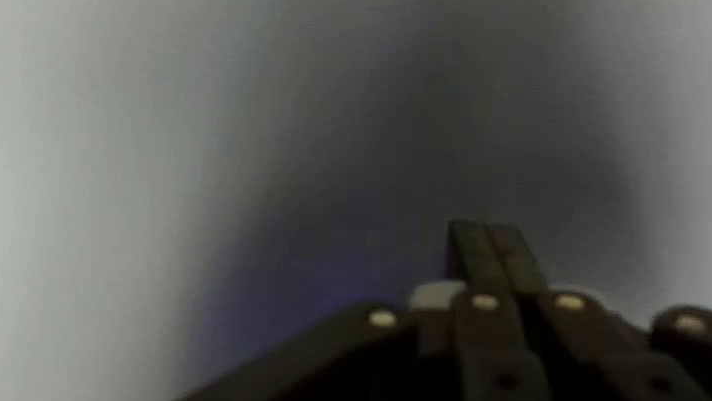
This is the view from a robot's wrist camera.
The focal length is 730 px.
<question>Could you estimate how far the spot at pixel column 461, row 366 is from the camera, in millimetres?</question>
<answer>Looks like 102 millimetres.</answer>
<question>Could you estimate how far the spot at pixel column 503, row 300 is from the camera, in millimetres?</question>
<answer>Looks like 130 millimetres.</answer>
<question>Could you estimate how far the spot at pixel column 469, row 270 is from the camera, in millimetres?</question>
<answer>Looks like 145 millimetres.</answer>
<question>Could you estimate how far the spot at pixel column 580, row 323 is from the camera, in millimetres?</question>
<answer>Looks like 123 millimetres.</answer>
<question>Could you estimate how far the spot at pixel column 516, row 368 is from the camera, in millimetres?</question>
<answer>Looks like 101 millimetres.</answer>
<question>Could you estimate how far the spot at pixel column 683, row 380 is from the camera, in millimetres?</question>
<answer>Looks like 100 millimetres.</answer>
